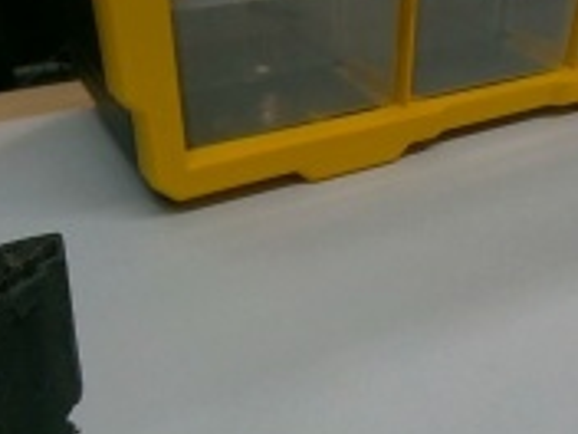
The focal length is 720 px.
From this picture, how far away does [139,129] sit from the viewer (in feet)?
1.013

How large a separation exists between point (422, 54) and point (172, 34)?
0.133 metres

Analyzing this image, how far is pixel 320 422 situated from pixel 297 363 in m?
0.028

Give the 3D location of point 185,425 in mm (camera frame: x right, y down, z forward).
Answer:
(-32, 66, 228)

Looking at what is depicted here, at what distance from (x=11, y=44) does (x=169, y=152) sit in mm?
1272

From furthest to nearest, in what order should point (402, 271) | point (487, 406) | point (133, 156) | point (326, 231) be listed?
1. point (133, 156)
2. point (326, 231)
3. point (402, 271)
4. point (487, 406)

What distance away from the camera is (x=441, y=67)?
1.221 ft

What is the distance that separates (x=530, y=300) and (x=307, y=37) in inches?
6.08

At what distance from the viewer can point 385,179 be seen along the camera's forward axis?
356 millimetres

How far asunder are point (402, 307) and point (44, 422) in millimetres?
201

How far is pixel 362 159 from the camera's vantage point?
36.0 cm

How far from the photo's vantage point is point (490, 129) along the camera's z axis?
1.316 ft

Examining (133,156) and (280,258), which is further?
(133,156)

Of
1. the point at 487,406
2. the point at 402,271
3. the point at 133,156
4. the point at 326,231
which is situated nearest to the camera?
the point at 487,406

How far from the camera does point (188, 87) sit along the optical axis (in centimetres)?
31.6

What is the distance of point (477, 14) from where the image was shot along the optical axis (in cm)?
36.7

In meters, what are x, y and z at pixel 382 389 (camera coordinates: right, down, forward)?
(0.032, 0.058, 0.237)

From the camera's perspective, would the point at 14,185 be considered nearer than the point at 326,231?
No

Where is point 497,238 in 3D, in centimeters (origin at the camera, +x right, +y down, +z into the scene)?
(9.3, 1.0, 31.1)

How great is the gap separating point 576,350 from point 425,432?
7.0 centimetres

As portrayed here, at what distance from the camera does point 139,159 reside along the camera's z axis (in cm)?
32.0

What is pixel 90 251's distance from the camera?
12.19 inches

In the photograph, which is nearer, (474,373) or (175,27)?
(474,373)
